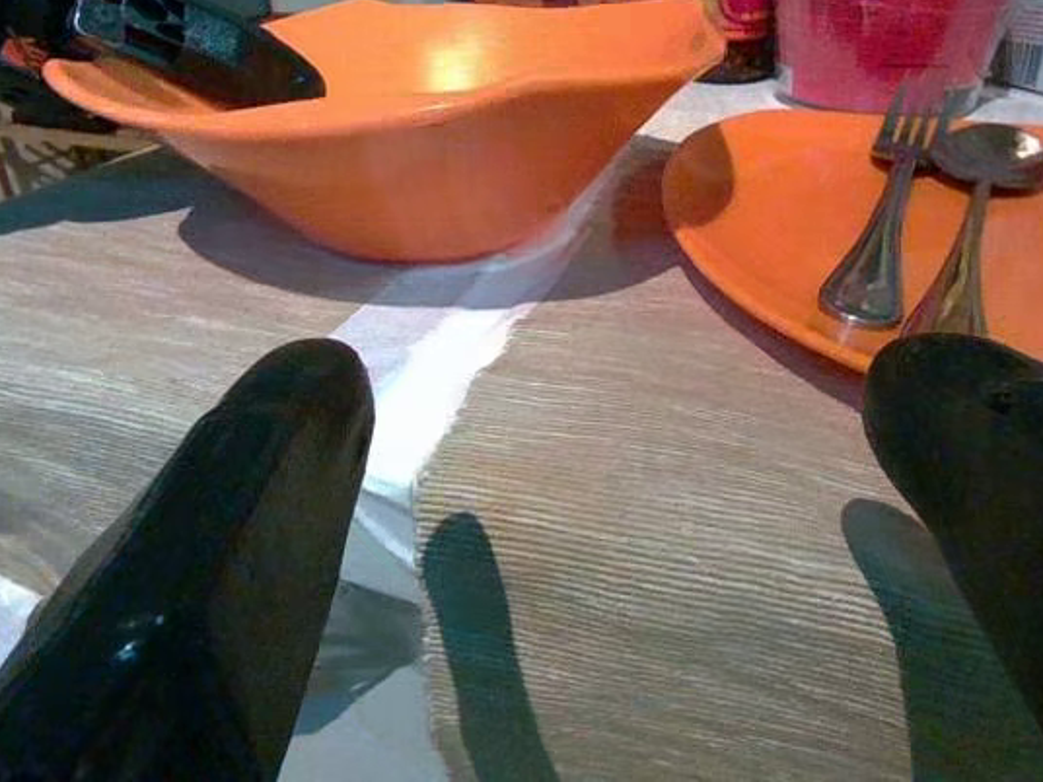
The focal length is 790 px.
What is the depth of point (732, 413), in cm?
16.1
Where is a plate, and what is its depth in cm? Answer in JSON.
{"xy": [769, 189], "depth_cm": 26.0}
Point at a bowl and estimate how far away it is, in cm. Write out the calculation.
Pixel: (876, 4)
Endpoints: (776, 18), (1006, 20)
Apparent size = √((1006 − 776)² + (20 − 18)²) = 230 px
Actual size ≈ 10.4 cm
Depth = focal length × actual size ÷ apparent size = 790 × 10.4 ÷ 230 = 35.7 cm
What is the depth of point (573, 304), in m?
0.205
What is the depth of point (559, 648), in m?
0.137
